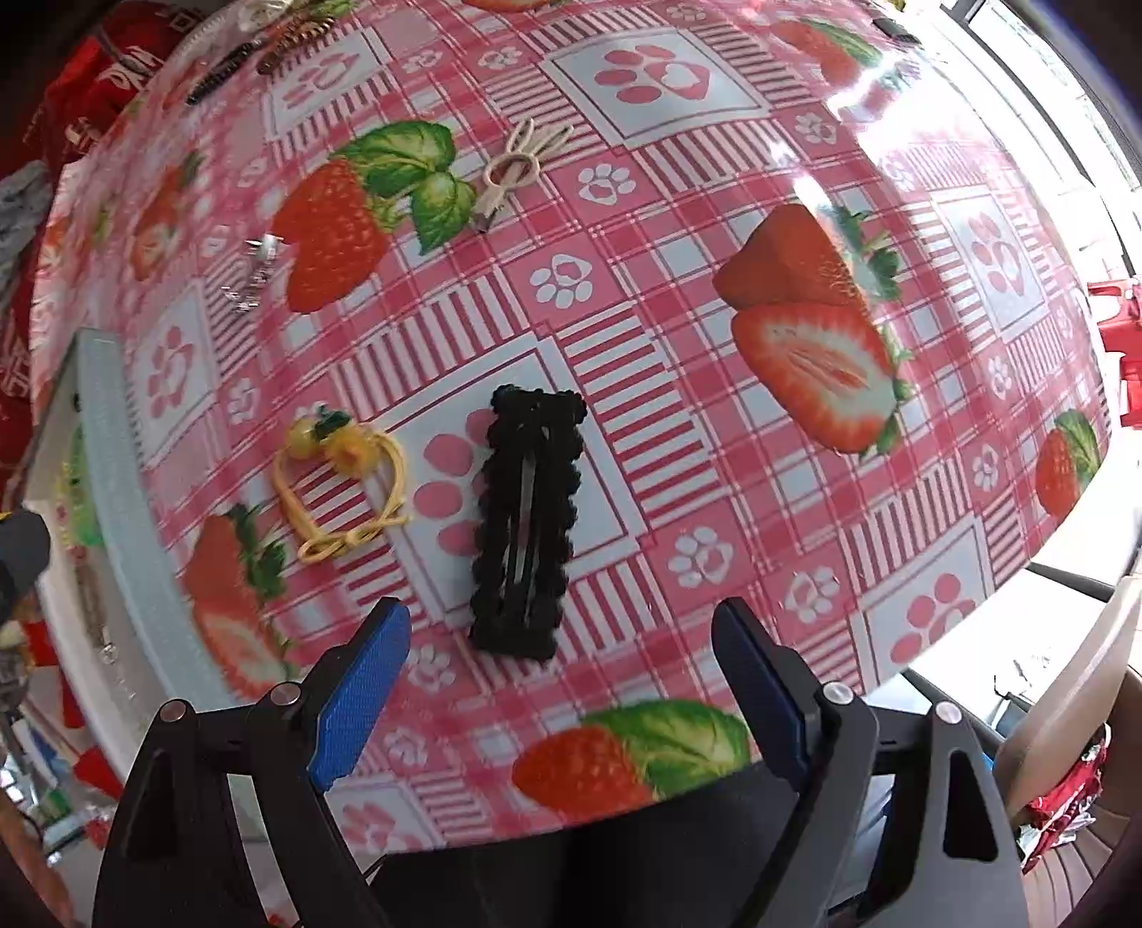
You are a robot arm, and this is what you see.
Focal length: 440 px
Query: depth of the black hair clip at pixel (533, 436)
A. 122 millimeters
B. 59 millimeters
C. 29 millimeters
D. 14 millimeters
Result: A
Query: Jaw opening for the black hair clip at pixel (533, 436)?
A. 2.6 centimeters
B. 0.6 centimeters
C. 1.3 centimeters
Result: A
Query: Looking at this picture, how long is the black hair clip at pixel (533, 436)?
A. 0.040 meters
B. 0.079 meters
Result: B
